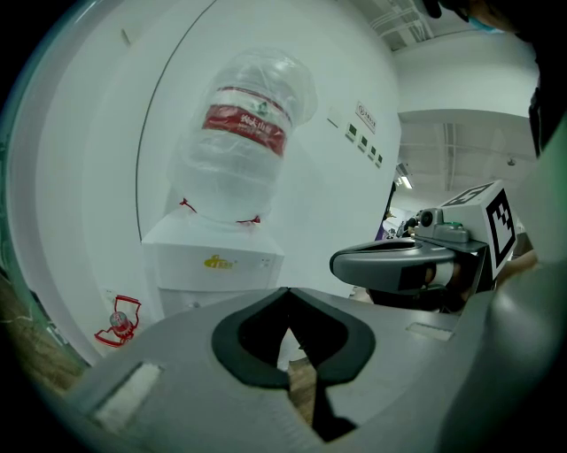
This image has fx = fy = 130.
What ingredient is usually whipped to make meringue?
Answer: Egg whites
From this vantage point, how far off is the spot at <212, 228>? (in centimeters)
Answer: 27.9
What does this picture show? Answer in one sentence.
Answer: It shows a gripper's-eye view of a water dispenser standing by a white wall, with a second grey device off to the right.
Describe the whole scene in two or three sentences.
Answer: A wide fisheye view looks past a grey gripper with dark jaws towards a white wall. A large clear water bottle with a red label sits upside down on a white dispenser, and a red object lies low on the left. On the right is another grey device with a black and white marker attached to it.
Which lies at a shorter distance from the camera: the white wall seen at <337, 203> or the spot at <355, 221>?
Answer: white wall seen at <337, 203>
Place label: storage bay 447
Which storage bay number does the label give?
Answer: Bay 447
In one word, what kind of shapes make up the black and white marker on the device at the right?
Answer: Squares
